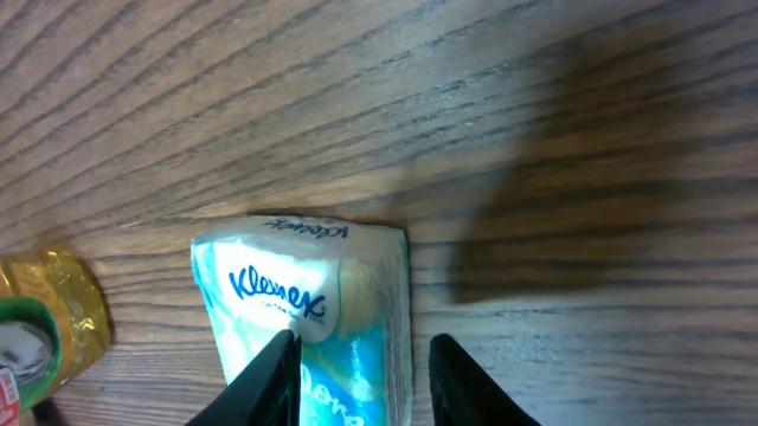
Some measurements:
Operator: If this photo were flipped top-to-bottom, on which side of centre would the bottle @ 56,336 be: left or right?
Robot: left
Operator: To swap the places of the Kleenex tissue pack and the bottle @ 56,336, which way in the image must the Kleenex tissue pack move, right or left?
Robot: left
